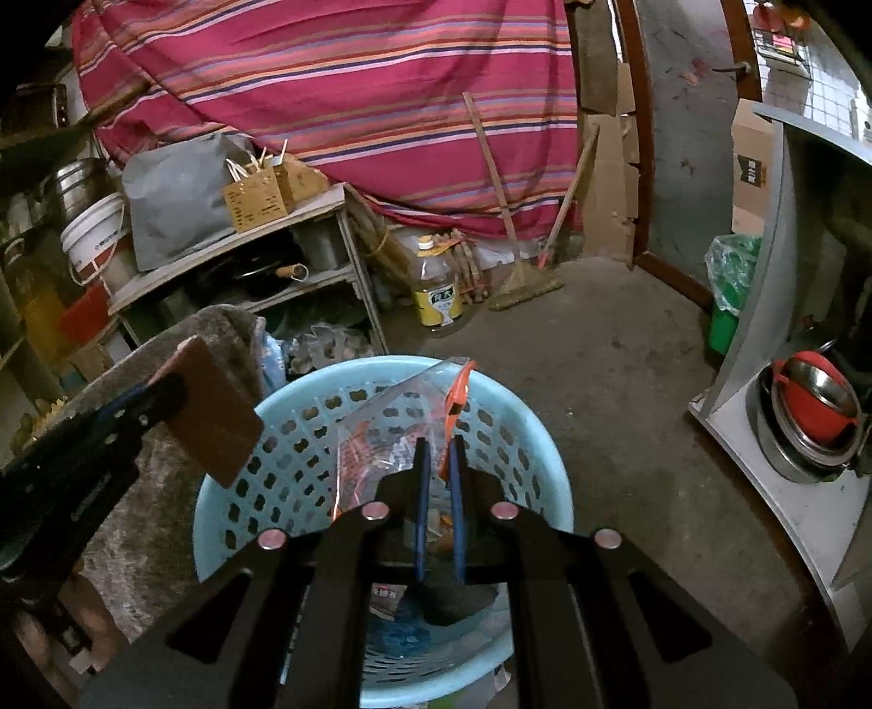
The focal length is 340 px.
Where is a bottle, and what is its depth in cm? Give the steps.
Location: (437, 294)
Edge pixels: (422, 236), (445, 331)
Size in the image = sqrt((445 - 422)^2 + (331 - 236)^2) = 98 px
Physical size ≈ 33.2 cm
Distance = focal length * physical size / size in the image = 340 * 33.2 / 98 = 115.2 cm
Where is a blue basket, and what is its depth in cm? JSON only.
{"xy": [283, 488], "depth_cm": 26.6}
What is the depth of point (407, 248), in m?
1.182
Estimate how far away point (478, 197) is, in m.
1.176
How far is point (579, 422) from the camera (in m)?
0.813
